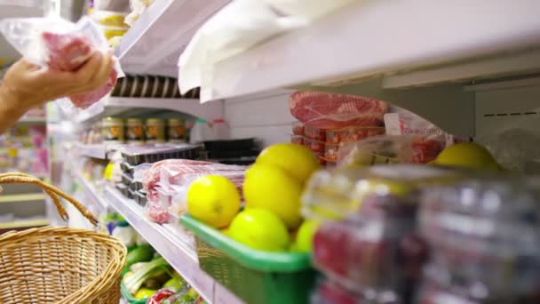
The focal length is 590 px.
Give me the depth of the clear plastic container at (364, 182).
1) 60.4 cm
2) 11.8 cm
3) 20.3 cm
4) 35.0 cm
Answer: 1) 60.4 cm
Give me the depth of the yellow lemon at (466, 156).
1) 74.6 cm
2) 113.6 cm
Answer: 1) 74.6 cm
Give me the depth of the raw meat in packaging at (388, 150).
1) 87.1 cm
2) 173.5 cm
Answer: 1) 87.1 cm
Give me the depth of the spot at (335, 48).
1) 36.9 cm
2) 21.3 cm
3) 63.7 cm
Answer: 3) 63.7 cm
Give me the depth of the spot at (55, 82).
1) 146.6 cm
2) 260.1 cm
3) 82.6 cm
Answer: 3) 82.6 cm
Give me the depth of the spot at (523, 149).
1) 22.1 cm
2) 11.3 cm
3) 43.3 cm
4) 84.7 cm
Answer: 4) 84.7 cm
